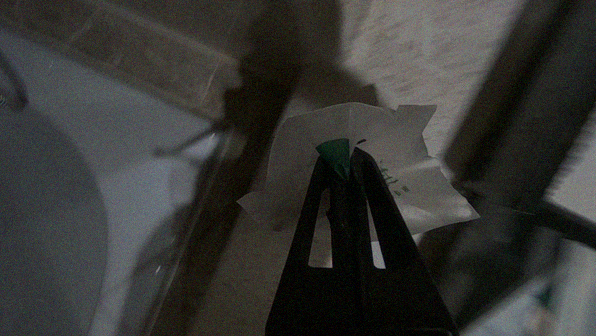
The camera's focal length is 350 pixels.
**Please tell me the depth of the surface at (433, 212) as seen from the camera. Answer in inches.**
5

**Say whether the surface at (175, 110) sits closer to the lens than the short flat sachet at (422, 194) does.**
No.

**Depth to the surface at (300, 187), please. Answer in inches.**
6

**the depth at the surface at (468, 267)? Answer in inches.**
7

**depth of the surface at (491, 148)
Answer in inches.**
7

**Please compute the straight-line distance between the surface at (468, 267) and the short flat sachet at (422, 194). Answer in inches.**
3

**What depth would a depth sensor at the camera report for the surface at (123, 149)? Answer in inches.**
18

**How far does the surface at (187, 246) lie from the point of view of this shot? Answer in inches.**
18

